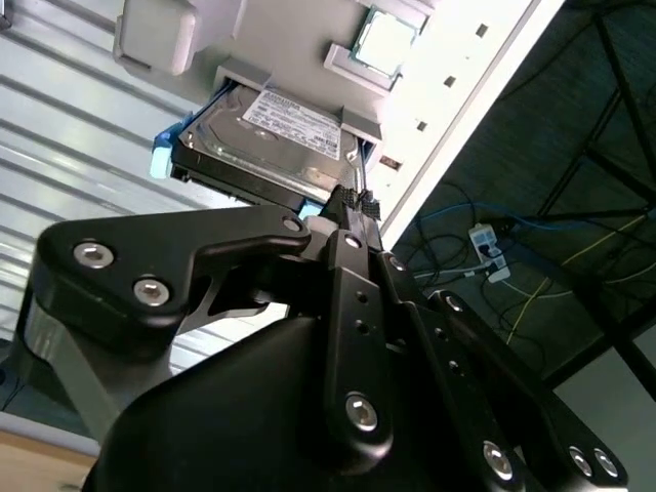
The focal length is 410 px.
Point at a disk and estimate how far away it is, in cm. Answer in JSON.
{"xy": [274, 120], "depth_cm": 25.2}
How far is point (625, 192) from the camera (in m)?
1.194
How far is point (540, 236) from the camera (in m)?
1.279
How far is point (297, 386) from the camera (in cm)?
7.3
